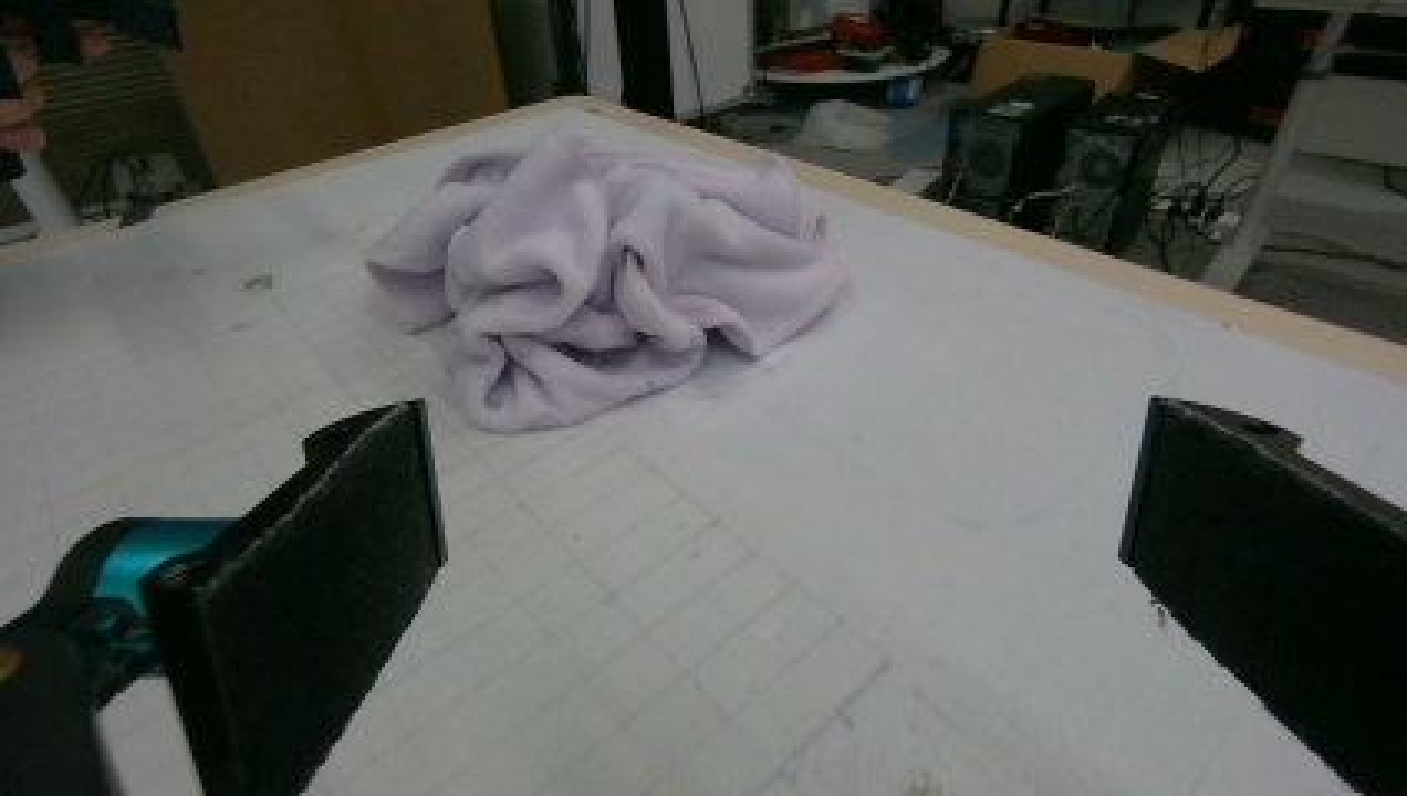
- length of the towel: 212 mm
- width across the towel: 120 mm
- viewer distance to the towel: 307 mm
